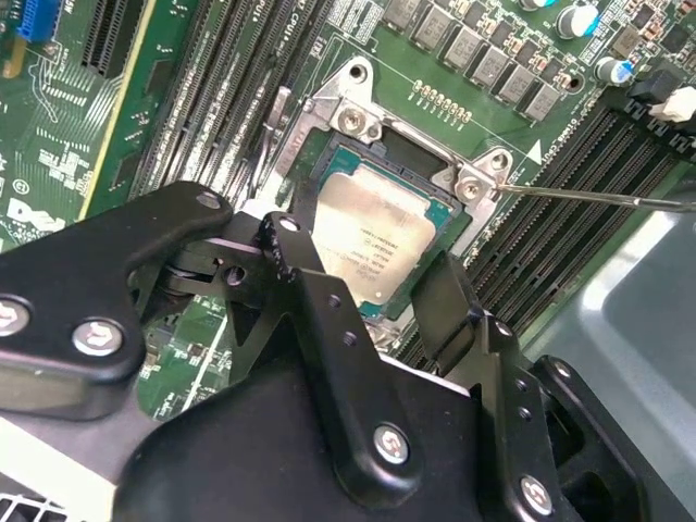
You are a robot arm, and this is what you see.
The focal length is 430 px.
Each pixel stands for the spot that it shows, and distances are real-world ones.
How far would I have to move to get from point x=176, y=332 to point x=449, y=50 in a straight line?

15 centimetres

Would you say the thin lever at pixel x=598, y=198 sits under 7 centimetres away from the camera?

No

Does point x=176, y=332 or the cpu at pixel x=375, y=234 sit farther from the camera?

Point x=176, y=332

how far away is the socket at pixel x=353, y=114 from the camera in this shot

14 centimetres

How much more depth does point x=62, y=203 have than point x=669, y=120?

2 centimetres

